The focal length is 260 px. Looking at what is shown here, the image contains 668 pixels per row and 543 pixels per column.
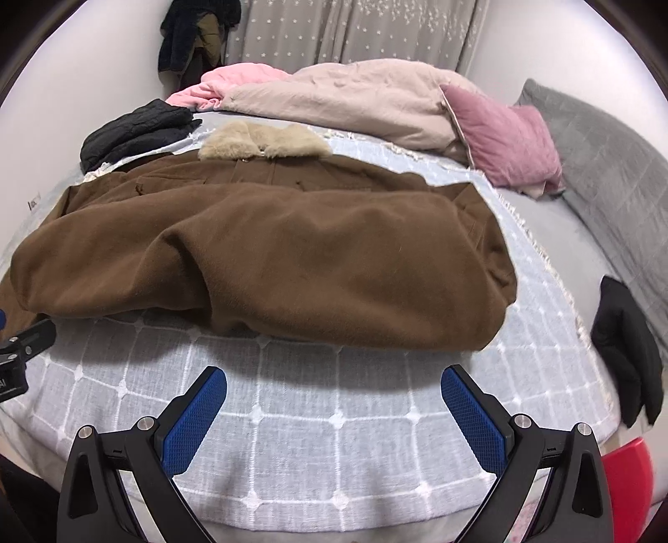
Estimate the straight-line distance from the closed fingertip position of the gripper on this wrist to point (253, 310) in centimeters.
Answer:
7.8

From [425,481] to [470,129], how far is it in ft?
3.085

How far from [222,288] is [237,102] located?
2.957ft

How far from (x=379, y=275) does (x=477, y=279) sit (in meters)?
0.094

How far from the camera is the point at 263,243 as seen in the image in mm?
181

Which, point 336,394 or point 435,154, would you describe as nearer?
point 336,394

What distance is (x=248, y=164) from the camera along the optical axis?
0.417 meters

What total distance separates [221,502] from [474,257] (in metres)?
0.291

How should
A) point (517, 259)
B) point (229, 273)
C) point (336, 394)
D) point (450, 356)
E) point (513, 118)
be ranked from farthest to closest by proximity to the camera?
point (513, 118) → point (517, 259) → point (450, 356) → point (336, 394) → point (229, 273)

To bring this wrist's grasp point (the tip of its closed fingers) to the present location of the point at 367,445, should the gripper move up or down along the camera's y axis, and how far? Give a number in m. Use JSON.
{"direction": "down", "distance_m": 0.089}

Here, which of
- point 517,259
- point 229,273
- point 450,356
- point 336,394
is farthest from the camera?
point 517,259

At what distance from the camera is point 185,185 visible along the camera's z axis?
35.0cm

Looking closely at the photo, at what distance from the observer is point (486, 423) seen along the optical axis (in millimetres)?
71

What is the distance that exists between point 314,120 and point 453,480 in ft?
3.019

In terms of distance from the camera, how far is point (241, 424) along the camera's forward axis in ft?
0.584

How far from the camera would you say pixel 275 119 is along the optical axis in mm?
712

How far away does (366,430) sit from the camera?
19.5cm

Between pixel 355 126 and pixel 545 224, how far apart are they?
724 millimetres

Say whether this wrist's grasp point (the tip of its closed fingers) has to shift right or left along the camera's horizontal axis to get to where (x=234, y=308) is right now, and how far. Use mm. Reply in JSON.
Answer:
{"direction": "left", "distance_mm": 74}

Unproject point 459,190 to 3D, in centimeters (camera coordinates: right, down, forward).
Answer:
(19.8, -16.3, 35.4)

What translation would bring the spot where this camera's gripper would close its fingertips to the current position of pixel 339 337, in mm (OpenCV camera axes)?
(2, -4, 57)

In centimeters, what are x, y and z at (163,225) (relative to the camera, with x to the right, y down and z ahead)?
(-16.1, -6.4, 19.9)

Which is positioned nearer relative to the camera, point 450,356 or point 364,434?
point 364,434

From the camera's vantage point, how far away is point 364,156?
569 mm

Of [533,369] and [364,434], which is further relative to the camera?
[533,369]

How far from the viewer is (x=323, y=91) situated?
2.280 ft

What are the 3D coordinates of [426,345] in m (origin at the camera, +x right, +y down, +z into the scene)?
(0.076, 0.044, 0.204)
